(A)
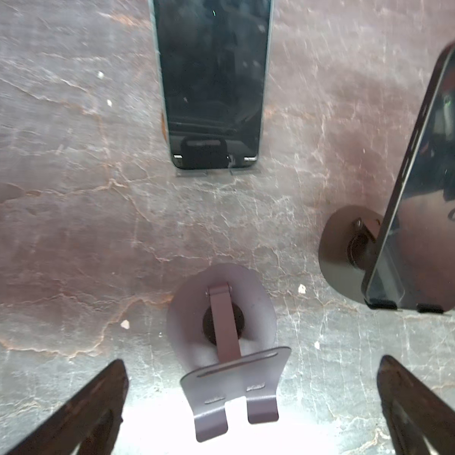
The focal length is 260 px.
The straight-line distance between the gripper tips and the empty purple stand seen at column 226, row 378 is 0.05 meters.
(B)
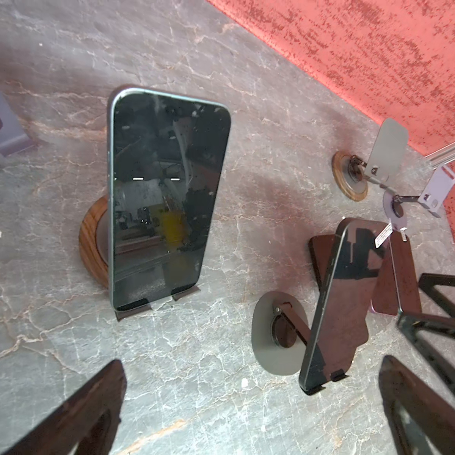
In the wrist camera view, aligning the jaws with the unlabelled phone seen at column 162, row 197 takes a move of 0.05 meters to the left and 0.03 meters up.
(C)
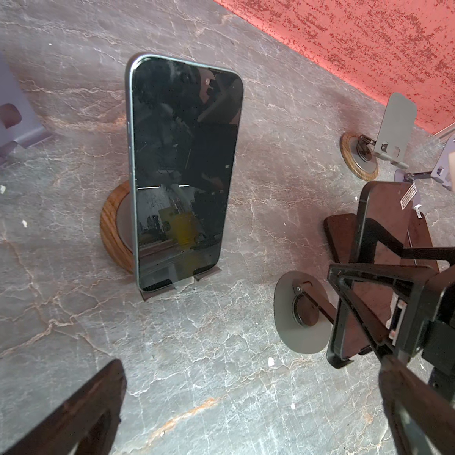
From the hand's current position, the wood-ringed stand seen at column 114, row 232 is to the left.
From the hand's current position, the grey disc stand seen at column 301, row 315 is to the right.
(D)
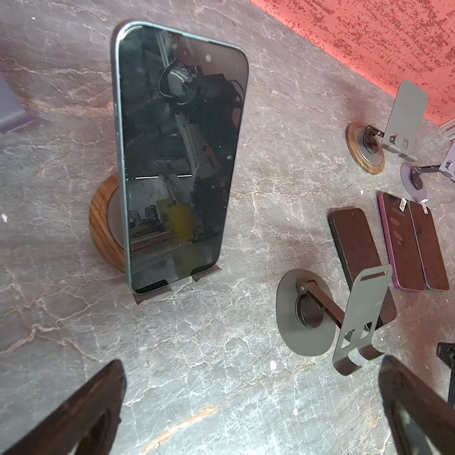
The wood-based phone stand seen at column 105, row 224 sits 0.16 meters from the gripper's fingertips.
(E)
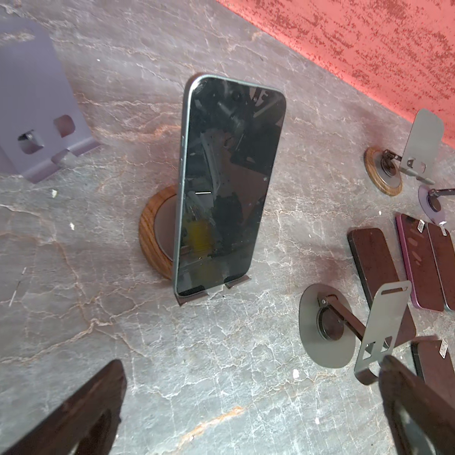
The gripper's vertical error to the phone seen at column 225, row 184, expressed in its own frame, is 0.03 meters up.
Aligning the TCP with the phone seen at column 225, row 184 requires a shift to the left.
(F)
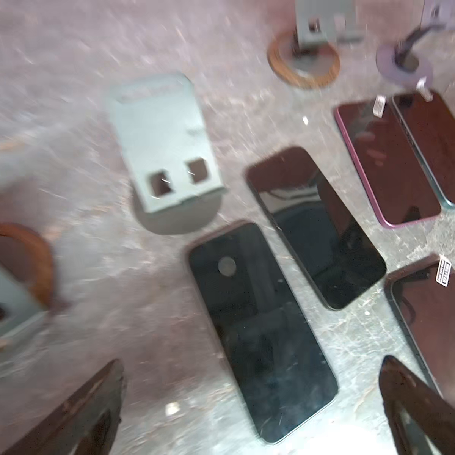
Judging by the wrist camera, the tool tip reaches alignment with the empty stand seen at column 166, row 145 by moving up.
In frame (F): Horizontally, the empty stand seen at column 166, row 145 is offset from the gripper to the left.
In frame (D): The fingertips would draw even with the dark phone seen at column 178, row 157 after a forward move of 0.08 meters.
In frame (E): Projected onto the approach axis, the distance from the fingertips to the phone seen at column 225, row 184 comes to 0.10 meters.
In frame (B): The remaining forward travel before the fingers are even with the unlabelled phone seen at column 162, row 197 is 0.09 meters.
